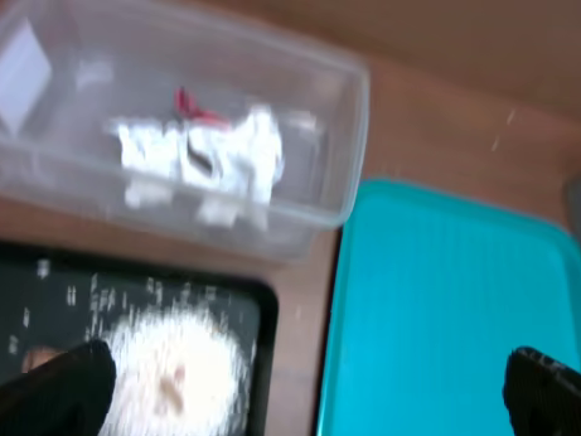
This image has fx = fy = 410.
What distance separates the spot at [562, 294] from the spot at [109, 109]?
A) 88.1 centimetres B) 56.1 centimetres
B
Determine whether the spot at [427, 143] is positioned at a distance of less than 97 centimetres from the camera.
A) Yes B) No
A
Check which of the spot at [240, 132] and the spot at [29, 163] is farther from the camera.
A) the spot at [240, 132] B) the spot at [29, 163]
A
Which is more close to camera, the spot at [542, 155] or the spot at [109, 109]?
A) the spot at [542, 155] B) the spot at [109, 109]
B
